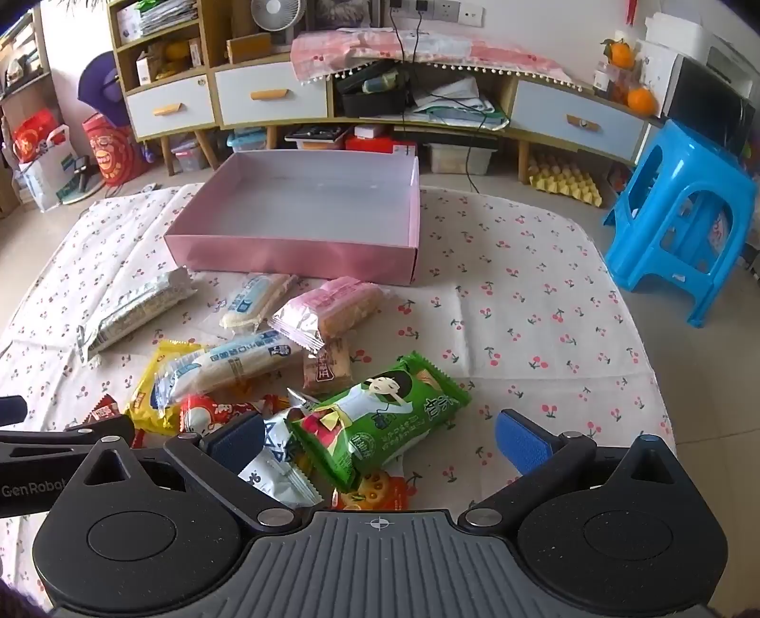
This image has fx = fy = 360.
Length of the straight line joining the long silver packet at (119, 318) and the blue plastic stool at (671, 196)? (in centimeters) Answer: around 102.1 centimeters
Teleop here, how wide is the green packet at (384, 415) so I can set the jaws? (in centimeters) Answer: around 4.8 centimeters
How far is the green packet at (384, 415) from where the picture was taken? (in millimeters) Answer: around 195 millimeters
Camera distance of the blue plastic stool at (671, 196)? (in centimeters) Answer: around 58.1 centimeters
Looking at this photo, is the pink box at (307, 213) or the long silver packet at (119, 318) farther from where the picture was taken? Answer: the pink box
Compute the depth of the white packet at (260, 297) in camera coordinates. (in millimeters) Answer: around 273 millimeters
